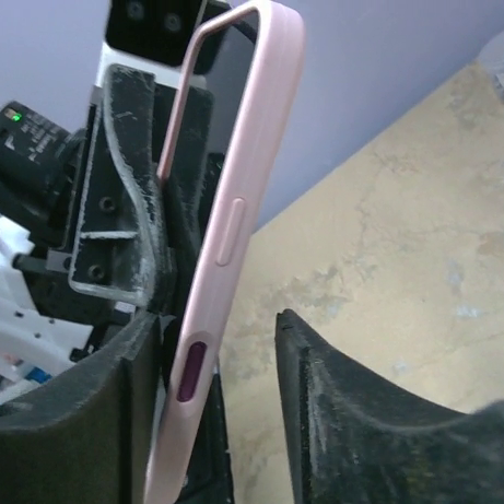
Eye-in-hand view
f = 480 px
Operator: What's the lateral misalignment of the pale pink phone case at (x=277, y=65) relative to the jaws?
Robot: right 1.4 centimetres
Operator: How far forward, along the gripper's axis, is the pale pink phone case at (x=277, y=65) from the tips of the jaws?
Robot: roughly 2.6 centimetres
